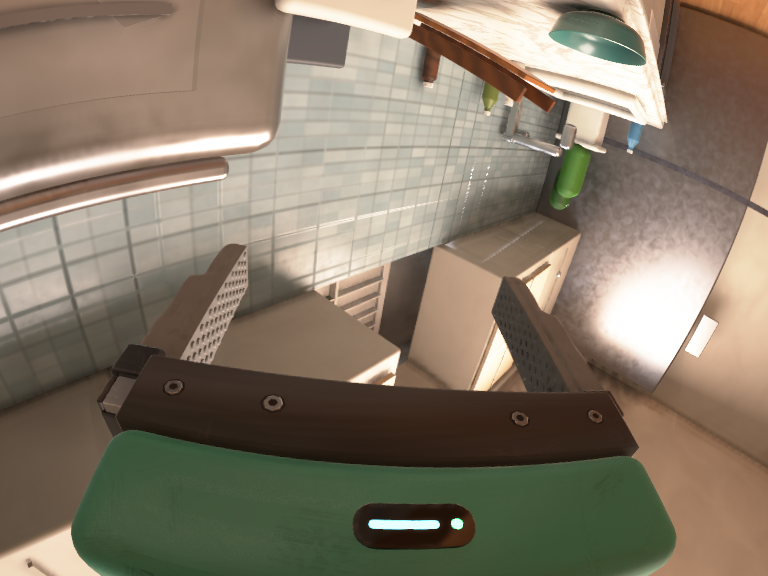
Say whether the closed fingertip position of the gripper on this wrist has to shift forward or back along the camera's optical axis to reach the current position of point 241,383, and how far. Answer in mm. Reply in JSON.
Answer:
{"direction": "back", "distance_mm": 93}

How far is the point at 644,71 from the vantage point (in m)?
0.700

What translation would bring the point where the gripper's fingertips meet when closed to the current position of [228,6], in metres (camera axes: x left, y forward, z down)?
(0.089, 0.009, -0.164)

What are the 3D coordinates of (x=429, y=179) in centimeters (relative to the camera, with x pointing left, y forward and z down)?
(-17.8, 146.4, -42.5)

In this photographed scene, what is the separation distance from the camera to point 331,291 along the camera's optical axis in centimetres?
178.0

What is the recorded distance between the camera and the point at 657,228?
2031 millimetres

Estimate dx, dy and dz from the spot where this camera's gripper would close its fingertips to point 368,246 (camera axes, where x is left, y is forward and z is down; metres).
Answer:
(0.052, 1.205, -0.145)

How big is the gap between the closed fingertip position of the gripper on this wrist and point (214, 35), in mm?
175

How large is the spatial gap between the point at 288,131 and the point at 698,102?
2367mm

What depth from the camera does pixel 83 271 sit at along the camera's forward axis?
25.70 inches

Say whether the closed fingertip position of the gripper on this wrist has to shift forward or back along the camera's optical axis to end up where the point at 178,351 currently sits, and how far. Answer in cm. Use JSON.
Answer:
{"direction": "back", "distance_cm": 7.1}

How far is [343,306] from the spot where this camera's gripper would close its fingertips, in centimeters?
176.2

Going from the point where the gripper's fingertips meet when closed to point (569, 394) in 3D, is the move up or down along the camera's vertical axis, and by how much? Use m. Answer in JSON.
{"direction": "down", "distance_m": 0.029}

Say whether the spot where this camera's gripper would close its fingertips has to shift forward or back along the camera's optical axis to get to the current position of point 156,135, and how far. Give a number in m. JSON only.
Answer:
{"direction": "forward", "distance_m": 0.020}

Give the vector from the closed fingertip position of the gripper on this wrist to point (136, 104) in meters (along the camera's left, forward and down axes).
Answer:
(0.134, 0.001, -0.098)

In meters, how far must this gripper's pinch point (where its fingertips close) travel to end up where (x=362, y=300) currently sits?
1.827

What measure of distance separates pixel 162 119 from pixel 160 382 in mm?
184

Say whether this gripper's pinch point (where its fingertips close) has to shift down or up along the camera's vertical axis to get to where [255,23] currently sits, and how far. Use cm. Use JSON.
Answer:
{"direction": "up", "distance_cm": 16.2}

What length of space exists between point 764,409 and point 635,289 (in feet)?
5.112

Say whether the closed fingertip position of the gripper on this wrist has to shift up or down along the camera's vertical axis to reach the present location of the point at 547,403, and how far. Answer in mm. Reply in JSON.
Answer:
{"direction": "down", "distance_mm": 30}
